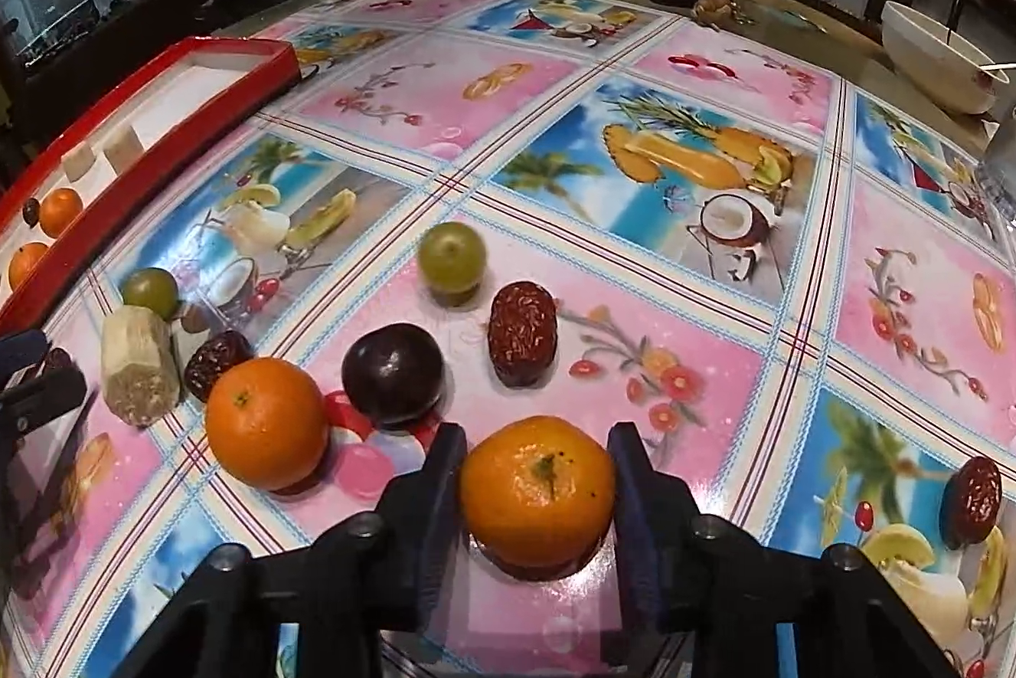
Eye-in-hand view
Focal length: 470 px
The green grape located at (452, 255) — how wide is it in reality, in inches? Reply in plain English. Measured across, the green grape located at (452, 255) comes to 0.8in.
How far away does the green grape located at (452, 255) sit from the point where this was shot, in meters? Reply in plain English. The distance between the lens and the green grape located at (452, 255) is 0.141m.
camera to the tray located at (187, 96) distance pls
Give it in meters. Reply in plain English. The estimated depth of the tray located at (187, 96) from the camera is 0.270m.
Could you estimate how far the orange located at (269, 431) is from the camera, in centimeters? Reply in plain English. The depth of the orange located at (269, 431) is 10.1cm.
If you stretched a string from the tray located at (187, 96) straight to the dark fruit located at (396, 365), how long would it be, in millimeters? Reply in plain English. Taking depth into account, the tray located at (187, 96) and the dark fruit located at (396, 365) are 345mm apart.
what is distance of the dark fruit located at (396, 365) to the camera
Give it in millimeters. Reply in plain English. The range from the camera to the dark fruit located at (396, 365) is 118mm.
